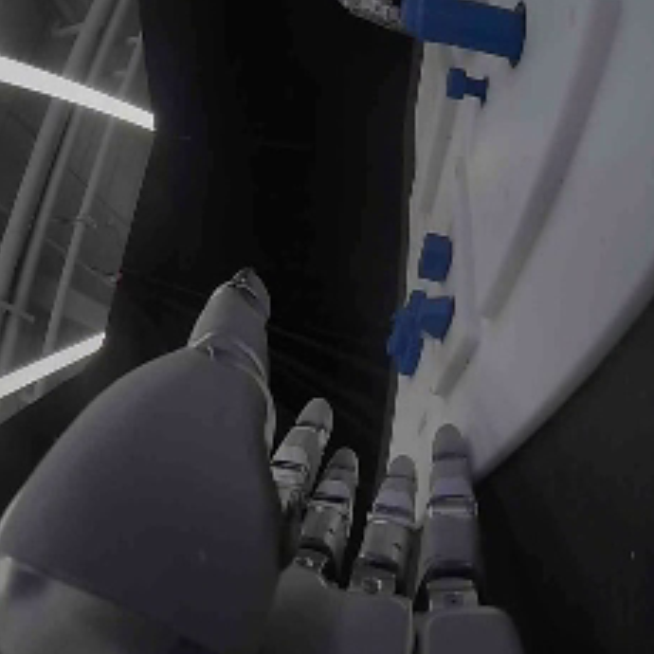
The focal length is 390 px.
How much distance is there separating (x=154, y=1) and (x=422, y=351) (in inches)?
65.77

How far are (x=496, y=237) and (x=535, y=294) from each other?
30 mm

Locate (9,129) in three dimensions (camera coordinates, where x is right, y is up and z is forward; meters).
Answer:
(-2.083, 1.136, 1.884)

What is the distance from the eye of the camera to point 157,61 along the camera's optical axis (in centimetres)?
145.2

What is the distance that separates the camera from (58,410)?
106.7 centimetres

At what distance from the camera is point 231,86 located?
148.2 centimetres

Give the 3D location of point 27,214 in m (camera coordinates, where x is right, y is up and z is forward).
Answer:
(-1.813, 0.585, 1.846)

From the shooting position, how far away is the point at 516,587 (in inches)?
4.03

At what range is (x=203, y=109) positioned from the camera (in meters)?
1.579

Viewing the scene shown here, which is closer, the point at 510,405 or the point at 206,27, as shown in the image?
the point at 510,405

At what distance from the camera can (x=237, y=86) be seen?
1.476 meters

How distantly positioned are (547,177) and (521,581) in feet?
0.305

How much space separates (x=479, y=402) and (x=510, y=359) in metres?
0.027

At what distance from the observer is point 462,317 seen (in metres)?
0.174

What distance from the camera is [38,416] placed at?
99.6cm

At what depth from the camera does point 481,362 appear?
0.159m

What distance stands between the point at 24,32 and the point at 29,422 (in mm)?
2513

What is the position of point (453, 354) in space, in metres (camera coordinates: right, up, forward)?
(0.058, -0.010, 0.178)

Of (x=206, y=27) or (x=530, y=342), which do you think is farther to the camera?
(x=206, y=27)

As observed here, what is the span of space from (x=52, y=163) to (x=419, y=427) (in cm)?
265.9
